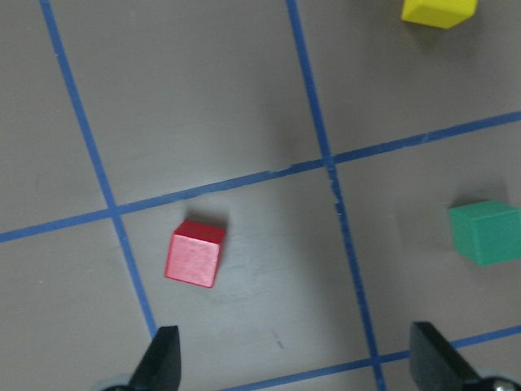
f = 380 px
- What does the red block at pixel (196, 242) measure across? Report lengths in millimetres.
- Probably around 48 millimetres.
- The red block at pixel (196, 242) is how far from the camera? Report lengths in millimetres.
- Estimated at 365 millimetres.
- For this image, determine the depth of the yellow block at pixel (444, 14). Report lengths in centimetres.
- Looks like 33.8 centimetres.
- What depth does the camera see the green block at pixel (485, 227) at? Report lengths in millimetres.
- Somewhere near 360 millimetres.
